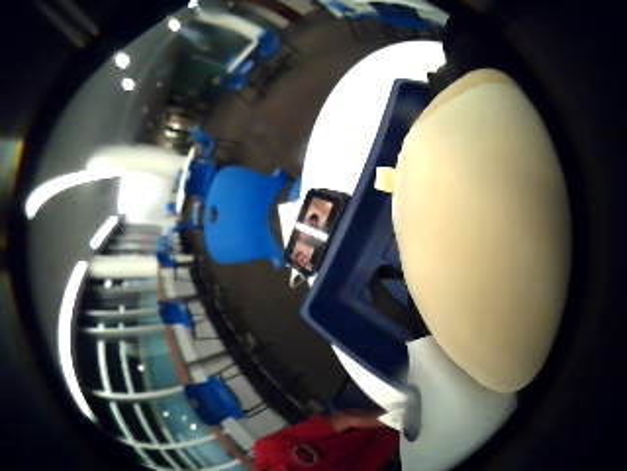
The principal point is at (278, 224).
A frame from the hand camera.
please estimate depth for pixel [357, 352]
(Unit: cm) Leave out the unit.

16.4

